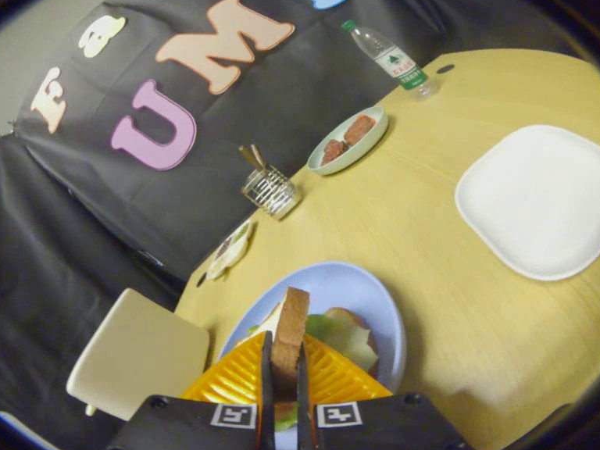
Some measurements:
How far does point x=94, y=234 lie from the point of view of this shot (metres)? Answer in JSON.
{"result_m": 0.765}

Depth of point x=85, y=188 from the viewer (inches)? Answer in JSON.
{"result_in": 31.1}

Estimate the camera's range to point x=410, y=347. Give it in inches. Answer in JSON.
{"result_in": 5.9}

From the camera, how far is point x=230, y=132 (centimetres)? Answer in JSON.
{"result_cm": 78.4}

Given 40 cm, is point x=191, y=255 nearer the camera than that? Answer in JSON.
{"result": false}

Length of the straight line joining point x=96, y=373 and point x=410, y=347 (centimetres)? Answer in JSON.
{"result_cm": 31.3}

